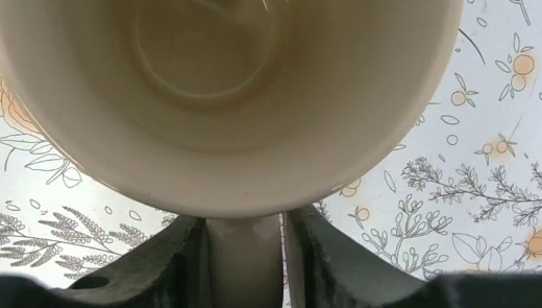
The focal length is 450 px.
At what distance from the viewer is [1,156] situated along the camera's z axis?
0.675 ft

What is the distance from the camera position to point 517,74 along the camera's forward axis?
0.251 m

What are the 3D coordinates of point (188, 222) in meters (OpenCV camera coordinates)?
(-0.020, 0.016, 0.108)

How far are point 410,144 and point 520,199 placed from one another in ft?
0.260

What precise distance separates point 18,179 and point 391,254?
0.198 m

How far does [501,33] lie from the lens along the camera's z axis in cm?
24.5

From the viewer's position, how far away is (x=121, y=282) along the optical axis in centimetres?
7.3

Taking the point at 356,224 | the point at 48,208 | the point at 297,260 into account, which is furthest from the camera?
the point at 356,224

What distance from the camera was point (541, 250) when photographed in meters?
0.276

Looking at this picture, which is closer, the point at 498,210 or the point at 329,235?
the point at 329,235

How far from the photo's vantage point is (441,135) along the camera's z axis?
24.9 centimetres

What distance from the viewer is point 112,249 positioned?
8.84 inches

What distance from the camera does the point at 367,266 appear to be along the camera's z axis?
0.084 metres

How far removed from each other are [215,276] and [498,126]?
0.662ft

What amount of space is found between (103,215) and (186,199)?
0.148 metres

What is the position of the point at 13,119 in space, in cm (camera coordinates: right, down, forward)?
(-12.0, -1.6, 20.4)

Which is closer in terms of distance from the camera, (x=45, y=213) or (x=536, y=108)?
(x=45, y=213)

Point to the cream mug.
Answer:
(214, 23)
